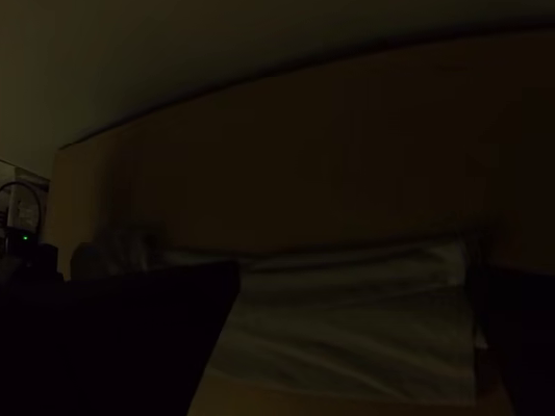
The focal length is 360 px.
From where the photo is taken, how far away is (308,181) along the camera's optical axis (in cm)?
39.5

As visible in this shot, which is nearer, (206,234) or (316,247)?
(316,247)

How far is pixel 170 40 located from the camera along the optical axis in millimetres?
432

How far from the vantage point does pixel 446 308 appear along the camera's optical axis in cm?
29.4

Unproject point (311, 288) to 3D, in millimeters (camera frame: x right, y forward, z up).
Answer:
(33, 361, -83)

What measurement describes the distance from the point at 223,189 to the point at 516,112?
355 millimetres

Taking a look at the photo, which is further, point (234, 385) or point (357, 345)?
point (234, 385)

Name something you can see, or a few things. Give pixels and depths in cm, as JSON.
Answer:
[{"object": "strip", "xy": [344, 340], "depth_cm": 33.7}]

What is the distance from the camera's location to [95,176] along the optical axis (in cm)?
64.4

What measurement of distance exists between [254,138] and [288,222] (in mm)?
119

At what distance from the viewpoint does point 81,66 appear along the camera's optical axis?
0.478 meters

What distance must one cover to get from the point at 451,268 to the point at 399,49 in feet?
0.831

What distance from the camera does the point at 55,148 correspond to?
82.6 cm

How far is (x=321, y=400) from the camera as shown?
34.9 cm

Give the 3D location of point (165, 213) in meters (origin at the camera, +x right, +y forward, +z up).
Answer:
(-0.166, 0.508, -0.010)

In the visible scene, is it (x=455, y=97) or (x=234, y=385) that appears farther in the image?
(x=234, y=385)

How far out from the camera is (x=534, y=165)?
0.896 ft

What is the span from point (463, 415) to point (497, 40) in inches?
15.82
